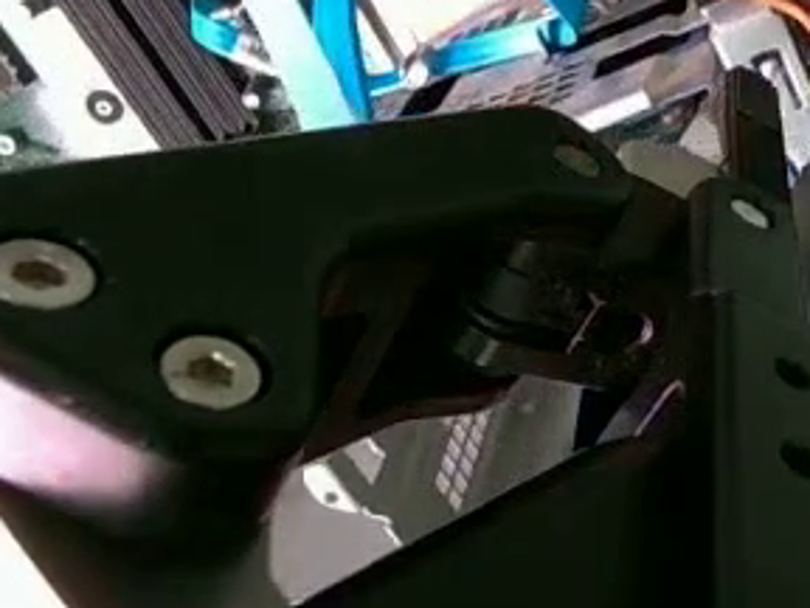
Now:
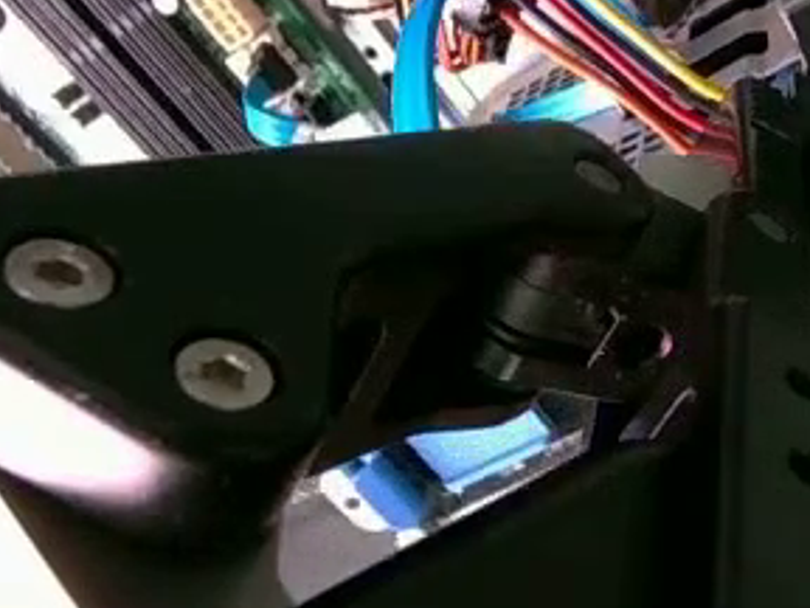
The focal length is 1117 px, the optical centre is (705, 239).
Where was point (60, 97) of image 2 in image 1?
out of view
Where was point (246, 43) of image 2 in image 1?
out of view
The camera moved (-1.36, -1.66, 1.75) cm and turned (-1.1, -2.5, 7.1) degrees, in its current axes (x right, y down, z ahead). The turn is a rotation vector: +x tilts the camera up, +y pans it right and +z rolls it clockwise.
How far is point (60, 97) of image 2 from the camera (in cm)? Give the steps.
In image 1: out of view, so can't triangulate
Depth by eye: about 33.1 cm
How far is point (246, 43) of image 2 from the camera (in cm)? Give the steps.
In image 1: out of view, so can't triangulate
Depth by eye: about 31.5 cm
